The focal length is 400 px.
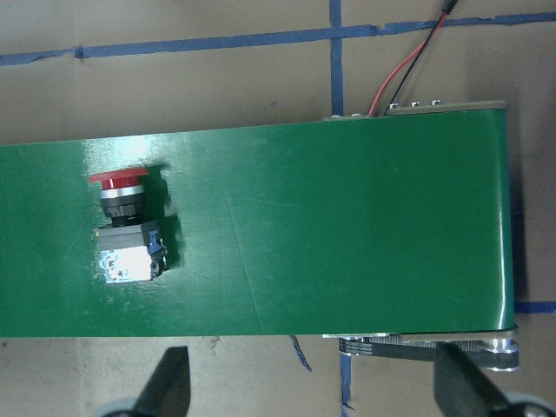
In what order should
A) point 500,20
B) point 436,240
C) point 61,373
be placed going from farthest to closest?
point 61,373
point 500,20
point 436,240

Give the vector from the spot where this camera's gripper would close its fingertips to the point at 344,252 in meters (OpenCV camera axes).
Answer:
(0.034, -0.027, 0.125)

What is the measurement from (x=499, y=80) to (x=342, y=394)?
0.302 m

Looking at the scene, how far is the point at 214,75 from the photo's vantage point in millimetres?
361

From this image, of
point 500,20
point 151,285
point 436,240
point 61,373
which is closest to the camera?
point 436,240

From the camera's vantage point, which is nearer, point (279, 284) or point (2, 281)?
point (279, 284)

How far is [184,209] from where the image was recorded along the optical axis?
29.7 cm

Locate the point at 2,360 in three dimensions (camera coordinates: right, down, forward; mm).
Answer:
(-273, 150, 394)

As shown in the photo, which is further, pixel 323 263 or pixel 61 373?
pixel 61 373

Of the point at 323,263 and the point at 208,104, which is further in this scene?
the point at 208,104

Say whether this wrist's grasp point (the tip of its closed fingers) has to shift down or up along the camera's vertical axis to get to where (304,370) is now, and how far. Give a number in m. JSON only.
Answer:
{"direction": "down", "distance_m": 0.088}

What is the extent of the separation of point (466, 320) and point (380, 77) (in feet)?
0.671

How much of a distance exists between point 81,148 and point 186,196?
88 millimetres

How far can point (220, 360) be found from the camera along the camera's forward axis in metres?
0.371

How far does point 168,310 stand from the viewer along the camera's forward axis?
0.299 metres

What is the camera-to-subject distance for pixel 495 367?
0.900 feet

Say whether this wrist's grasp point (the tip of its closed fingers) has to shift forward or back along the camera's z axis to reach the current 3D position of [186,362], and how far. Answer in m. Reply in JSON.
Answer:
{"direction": "back", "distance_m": 0.019}

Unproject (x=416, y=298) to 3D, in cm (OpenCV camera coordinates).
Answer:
(9.5, 6.2, 28.0)

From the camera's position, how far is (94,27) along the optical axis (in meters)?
0.371

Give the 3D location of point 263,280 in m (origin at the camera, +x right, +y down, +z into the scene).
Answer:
(-0.012, 0.052, 0.291)

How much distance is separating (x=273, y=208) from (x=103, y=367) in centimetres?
24.1

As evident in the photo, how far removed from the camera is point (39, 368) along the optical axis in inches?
15.36

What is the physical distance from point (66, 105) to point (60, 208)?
12.2 centimetres

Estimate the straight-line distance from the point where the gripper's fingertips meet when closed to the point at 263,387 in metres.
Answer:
0.234

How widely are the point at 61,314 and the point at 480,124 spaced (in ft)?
1.099

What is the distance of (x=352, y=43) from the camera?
0.347 m

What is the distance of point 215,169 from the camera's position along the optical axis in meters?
0.292
